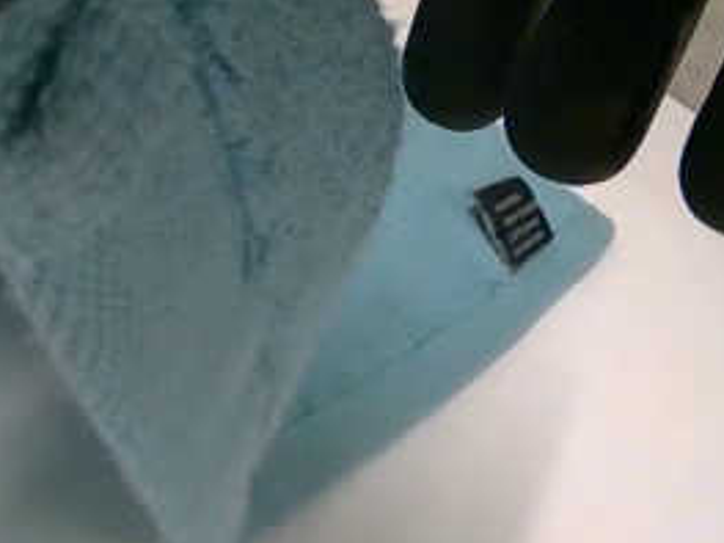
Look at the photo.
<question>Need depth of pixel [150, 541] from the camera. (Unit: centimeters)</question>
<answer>Close to 20.0 centimeters.</answer>
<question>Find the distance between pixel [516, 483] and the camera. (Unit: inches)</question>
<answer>Roughly 10.7 inches from the viewpoint.</answer>
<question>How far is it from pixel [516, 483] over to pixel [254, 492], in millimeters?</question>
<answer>Somewhere around 77 millimeters.</answer>
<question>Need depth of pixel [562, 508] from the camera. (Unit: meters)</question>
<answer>I'd say 0.273 meters.</answer>
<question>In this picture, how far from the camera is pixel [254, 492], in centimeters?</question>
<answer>It's about 22.3 centimeters away.</answer>
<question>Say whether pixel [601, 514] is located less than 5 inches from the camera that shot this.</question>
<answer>no</answer>
